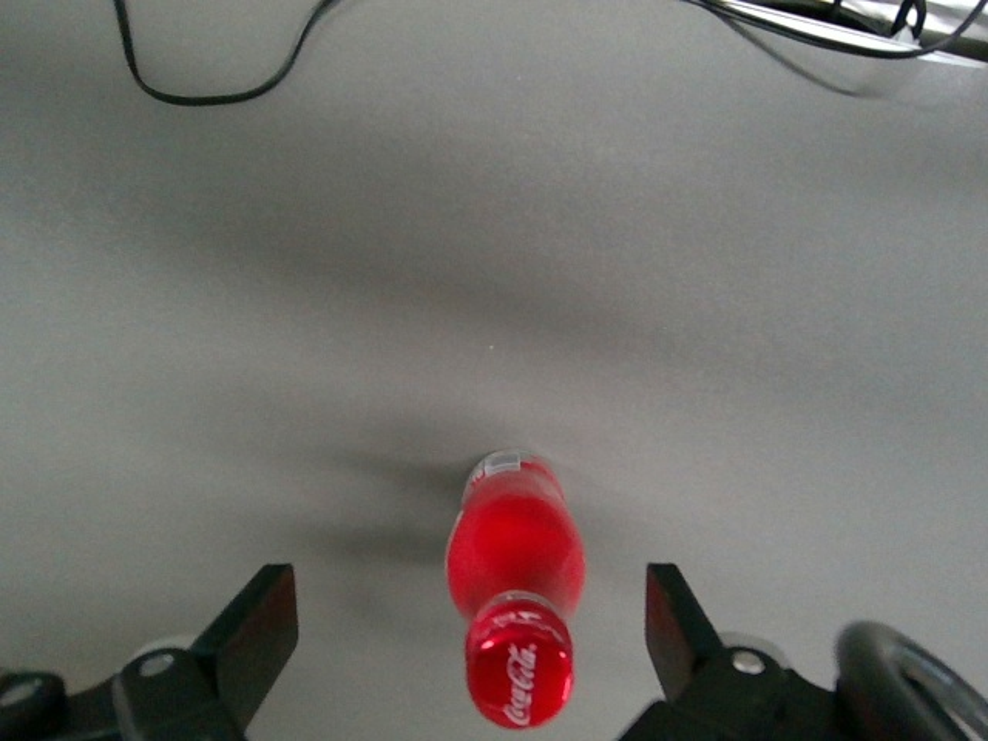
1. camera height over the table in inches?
12.8 in.
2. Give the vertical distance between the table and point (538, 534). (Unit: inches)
4.9 in.
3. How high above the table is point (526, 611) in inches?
6.9 in.
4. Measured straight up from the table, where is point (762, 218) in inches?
0.0 in.
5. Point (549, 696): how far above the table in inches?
7.3 in.
